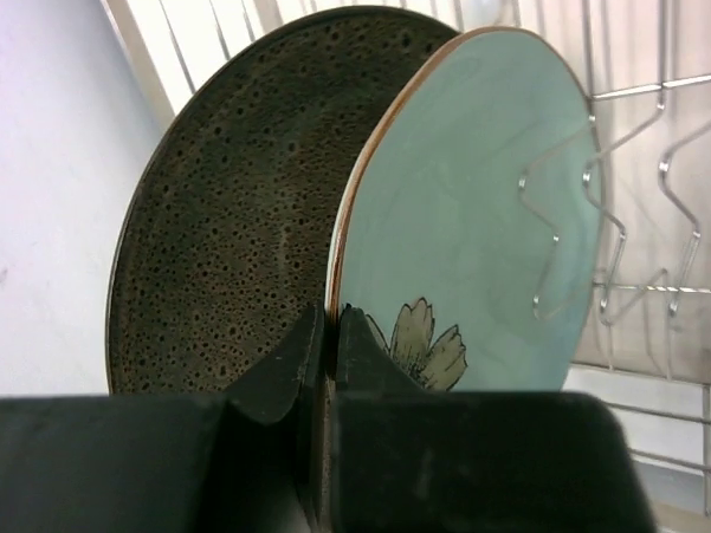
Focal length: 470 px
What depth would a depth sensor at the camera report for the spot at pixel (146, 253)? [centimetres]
13.6 centimeters
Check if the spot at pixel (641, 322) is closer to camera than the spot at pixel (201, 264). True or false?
False
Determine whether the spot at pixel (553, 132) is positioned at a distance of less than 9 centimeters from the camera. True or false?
False
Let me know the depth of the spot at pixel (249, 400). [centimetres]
7.6 centimeters
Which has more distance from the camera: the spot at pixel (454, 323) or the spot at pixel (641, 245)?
The spot at pixel (641, 245)
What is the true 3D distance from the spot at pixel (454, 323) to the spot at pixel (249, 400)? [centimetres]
13.0 centimeters
